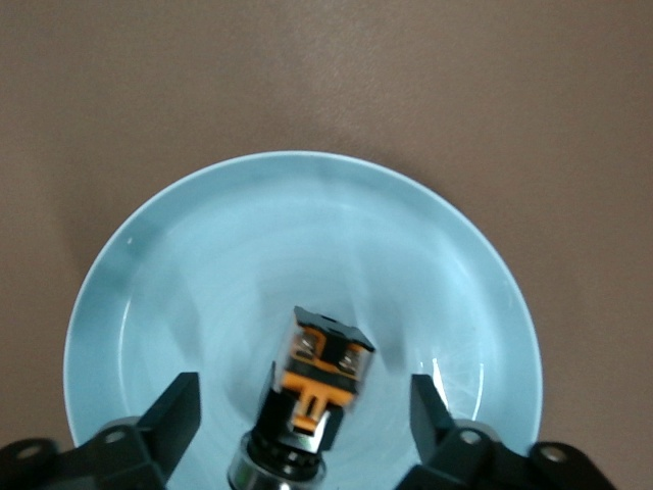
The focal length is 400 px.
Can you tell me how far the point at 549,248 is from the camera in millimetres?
160

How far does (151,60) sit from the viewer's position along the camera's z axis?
0.16 m

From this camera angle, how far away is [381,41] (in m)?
0.15

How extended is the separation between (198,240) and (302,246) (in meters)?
0.04

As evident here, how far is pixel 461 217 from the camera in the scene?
0.14 metres

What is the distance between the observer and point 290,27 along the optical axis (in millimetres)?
155

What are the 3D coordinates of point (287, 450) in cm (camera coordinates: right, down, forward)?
(-1.4, 6.7, 13.2)

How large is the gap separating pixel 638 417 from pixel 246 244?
0.18m

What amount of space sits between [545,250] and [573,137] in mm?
46

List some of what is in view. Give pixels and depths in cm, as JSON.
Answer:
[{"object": "orange switch", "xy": [316, 379], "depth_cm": 12.7}, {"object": "blue plate", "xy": [306, 226], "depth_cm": 15.8}]

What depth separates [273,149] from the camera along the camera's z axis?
0.528ft

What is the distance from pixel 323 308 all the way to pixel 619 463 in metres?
0.14

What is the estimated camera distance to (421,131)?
0.16 metres

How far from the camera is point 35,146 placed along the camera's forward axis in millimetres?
165

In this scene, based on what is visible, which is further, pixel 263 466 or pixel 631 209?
pixel 631 209

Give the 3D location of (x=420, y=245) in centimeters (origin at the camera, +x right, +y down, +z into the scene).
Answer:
(3.6, -0.2, 15.4)

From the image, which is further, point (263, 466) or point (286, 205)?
point (286, 205)

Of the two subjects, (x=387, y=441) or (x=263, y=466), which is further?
(x=387, y=441)
